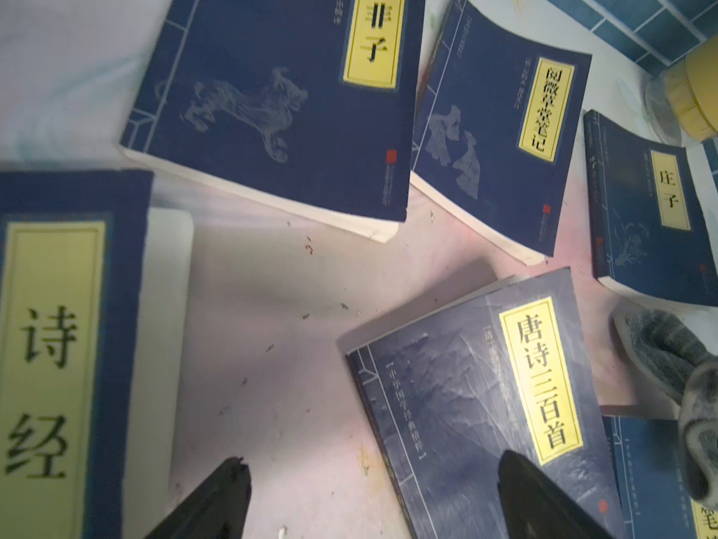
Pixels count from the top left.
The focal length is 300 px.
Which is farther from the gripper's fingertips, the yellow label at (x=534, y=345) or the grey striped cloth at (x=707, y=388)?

grey striped cloth

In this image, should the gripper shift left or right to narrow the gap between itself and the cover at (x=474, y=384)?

right

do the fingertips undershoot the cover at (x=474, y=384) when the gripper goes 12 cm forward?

No

